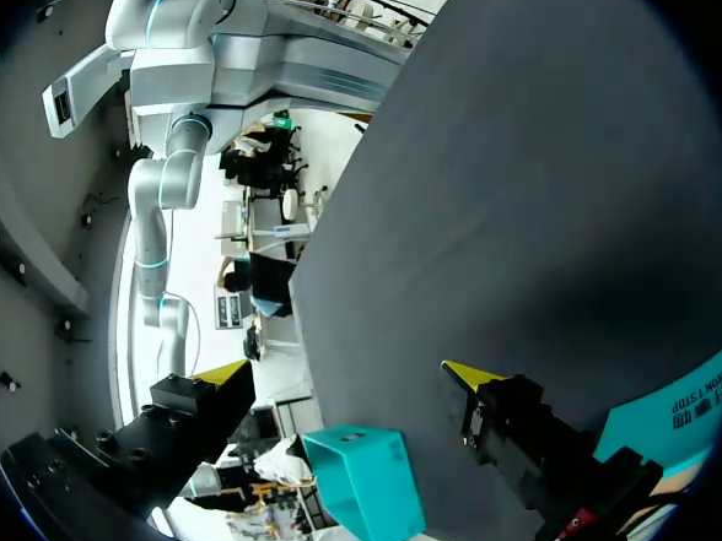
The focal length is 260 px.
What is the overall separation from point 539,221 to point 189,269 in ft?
12.056

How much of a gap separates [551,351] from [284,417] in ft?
10.661

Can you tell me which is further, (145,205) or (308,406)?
(308,406)

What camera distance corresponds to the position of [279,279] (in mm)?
2237

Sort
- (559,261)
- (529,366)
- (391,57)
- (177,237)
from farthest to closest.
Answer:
(177,237) → (391,57) → (529,366) → (559,261)

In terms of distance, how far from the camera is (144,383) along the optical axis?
6.810 ft

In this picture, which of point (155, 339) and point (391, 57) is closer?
point (391, 57)

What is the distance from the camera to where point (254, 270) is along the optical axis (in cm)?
206.6

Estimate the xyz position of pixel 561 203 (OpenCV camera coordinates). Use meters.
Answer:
(0.224, -0.073, 0.218)

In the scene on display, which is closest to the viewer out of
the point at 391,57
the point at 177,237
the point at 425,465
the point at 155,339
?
the point at 425,465

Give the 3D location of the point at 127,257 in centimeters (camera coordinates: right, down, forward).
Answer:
(-298.2, -16.4, 231.5)

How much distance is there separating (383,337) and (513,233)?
1.153 ft

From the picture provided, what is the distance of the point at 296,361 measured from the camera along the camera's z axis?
306.0cm

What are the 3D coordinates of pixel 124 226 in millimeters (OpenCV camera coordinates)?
(-3188, -595, 2387)

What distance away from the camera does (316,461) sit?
2.179ft

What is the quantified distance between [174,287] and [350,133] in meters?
2.831

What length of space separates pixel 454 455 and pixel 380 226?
473 millimetres

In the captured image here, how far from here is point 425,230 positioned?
42.0 centimetres

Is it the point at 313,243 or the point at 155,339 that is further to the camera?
the point at 155,339

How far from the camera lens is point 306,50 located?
1.769ft

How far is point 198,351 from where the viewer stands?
252.6 centimetres

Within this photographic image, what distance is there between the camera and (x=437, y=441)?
1.271 feet

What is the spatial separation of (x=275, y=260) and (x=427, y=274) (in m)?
2.095
